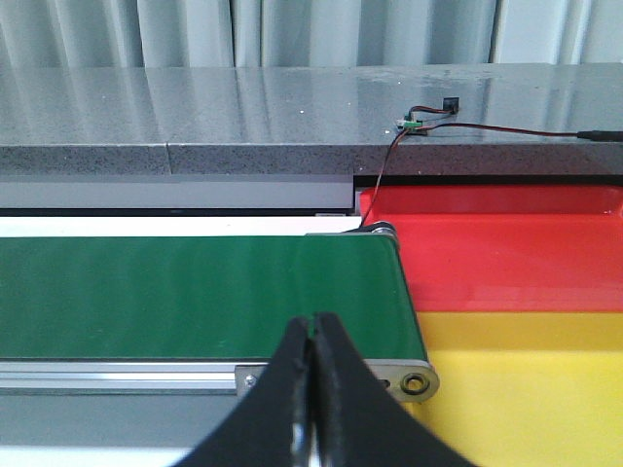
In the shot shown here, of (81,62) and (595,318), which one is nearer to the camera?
(595,318)

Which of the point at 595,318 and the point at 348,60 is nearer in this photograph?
the point at 595,318

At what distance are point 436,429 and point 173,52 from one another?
3.527 feet

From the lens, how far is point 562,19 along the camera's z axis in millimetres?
1046

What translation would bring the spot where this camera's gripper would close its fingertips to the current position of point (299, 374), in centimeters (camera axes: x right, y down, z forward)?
(-0.5, -0.4, -2.9)

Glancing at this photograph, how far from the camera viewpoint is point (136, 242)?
15.78 inches

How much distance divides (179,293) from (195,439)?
0.311 ft

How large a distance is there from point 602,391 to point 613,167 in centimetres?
31.5

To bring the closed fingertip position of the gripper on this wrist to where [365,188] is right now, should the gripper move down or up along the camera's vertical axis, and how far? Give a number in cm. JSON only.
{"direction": "up", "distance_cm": 7.4}

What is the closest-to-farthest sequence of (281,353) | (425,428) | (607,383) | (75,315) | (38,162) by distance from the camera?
(425,428) < (281,353) < (75,315) < (607,383) < (38,162)

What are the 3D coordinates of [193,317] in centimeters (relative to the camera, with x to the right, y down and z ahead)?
(-7.4, 6.2, 31.1)

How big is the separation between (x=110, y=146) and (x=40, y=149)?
0.084 meters

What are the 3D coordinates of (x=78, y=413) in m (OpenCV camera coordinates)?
(-0.141, 0.117, 0.297)

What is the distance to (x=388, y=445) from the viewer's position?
66 mm

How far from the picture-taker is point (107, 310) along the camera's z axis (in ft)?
1.046

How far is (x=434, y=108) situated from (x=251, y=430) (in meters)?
0.694

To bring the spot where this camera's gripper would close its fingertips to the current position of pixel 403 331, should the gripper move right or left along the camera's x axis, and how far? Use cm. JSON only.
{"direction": "right", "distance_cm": 5.5}

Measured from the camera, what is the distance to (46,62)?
1196 millimetres

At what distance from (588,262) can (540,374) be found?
191mm

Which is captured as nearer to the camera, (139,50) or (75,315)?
(75,315)

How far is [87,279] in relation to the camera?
353 mm

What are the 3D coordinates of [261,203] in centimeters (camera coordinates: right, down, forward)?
(-6.0, -2.4, 61.0)

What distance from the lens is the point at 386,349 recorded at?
0.912 ft

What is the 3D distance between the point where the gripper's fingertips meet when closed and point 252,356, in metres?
0.171

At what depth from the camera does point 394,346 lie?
28.0cm

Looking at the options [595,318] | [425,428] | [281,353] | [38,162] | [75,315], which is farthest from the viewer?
[38,162]

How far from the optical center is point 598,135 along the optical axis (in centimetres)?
54.1
